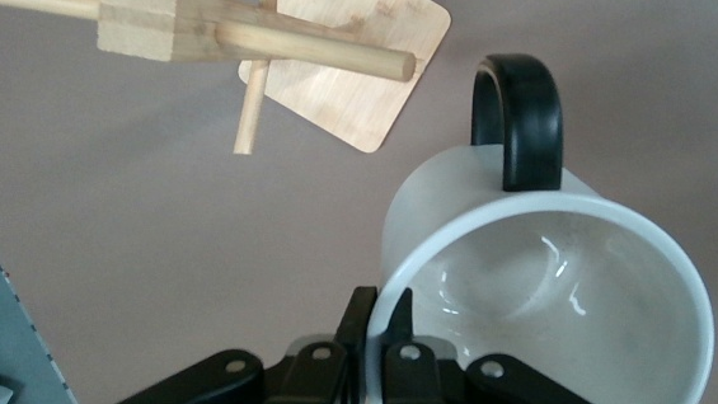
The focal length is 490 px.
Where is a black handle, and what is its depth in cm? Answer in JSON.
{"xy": [516, 114], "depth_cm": 12.7}
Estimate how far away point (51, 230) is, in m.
0.545
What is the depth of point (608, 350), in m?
0.176
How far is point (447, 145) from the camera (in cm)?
50.1
